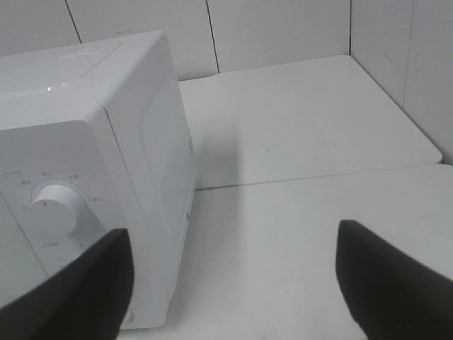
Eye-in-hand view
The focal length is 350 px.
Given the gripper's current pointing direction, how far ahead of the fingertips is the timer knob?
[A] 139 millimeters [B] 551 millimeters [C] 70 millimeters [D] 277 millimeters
A
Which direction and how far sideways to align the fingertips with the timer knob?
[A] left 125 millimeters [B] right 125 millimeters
A
